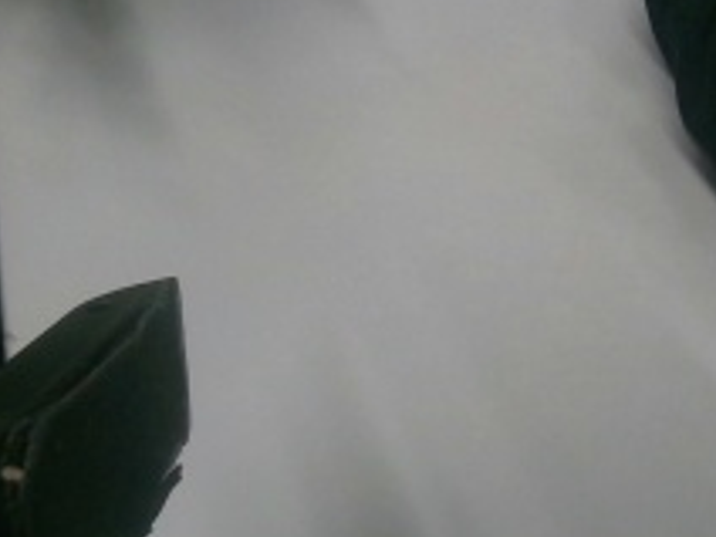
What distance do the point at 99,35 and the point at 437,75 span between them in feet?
0.485

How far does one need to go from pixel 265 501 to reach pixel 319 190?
105 millimetres

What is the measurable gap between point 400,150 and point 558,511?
0.132m

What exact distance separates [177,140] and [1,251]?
0.067 m

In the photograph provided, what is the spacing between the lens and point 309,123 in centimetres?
26.4

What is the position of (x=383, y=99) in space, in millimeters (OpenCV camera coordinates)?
(10, -61, 268)

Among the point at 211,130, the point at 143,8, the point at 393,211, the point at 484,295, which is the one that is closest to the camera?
the point at 484,295

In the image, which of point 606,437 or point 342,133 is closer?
point 606,437

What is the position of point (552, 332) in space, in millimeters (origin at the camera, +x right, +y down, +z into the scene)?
(52, 17, 192)

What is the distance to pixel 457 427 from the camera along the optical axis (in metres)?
0.178

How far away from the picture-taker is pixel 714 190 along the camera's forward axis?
8.63 inches

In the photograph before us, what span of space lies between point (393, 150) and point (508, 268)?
2.54 inches

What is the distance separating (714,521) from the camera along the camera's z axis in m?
0.154

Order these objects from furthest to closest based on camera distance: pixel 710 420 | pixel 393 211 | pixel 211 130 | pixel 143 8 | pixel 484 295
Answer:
pixel 143 8 → pixel 211 130 → pixel 393 211 → pixel 484 295 → pixel 710 420

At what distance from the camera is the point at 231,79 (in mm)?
287

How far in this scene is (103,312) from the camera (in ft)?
0.277

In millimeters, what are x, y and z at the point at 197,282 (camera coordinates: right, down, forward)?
(-46, 4, 220)

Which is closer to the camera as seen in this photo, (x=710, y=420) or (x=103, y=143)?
(x=710, y=420)

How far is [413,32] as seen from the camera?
29.5 cm

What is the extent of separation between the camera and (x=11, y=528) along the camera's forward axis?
0.062m

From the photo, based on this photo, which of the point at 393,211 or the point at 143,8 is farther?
the point at 143,8

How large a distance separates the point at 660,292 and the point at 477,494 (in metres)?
0.078

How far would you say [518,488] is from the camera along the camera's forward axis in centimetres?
16.6
